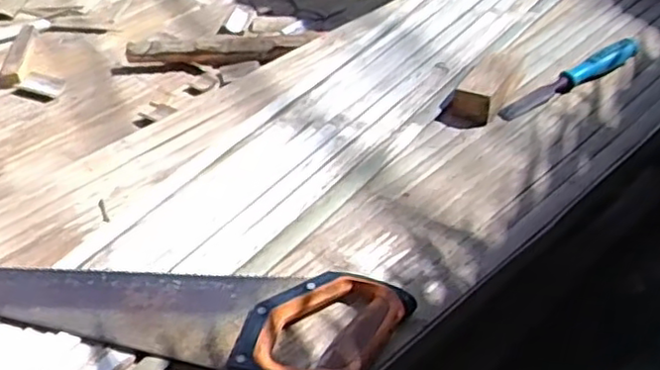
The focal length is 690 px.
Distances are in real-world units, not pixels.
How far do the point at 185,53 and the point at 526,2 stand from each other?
0.994 metres

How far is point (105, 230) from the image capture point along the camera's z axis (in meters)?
0.782

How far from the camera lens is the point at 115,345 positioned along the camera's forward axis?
2.148 feet

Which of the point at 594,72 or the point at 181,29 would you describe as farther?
the point at 181,29

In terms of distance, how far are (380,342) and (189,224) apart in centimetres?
26.8

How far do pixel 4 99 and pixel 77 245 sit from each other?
46.39 inches

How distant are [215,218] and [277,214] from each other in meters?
0.071

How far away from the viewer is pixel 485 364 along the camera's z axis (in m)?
1.481

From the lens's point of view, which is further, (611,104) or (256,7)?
(256,7)

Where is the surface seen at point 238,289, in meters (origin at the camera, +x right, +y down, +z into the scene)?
(-0.091, 0.104, 0.687)

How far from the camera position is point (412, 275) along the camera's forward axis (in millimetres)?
704

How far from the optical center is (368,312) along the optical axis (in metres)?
0.649

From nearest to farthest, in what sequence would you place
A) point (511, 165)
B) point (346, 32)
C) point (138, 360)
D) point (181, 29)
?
1. point (138, 360)
2. point (511, 165)
3. point (346, 32)
4. point (181, 29)

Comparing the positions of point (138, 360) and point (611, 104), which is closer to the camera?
point (138, 360)

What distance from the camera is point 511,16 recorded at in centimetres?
104.5

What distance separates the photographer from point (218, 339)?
643 millimetres

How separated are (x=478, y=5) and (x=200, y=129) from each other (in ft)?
1.569

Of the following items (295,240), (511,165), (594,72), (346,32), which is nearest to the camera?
(295,240)

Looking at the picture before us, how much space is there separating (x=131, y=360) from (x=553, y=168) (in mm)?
508

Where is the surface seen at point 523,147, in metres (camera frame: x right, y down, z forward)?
(0.234, -0.045, 0.840)

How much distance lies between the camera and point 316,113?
90.6cm

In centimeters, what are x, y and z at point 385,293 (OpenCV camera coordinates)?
(5.3, 10.3, 65.8)

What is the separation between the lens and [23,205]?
831 millimetres
